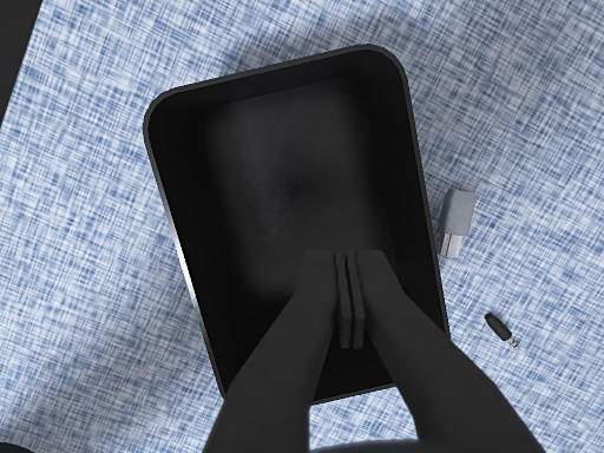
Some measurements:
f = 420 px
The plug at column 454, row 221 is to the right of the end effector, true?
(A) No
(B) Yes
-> (B)
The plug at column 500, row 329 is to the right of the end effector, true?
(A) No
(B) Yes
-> (B)
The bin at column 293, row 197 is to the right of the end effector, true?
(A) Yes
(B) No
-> (B)
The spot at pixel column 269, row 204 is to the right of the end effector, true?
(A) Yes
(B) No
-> (B)
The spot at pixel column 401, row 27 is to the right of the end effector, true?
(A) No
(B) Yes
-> (B)
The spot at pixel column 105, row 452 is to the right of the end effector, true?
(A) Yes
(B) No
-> (B)
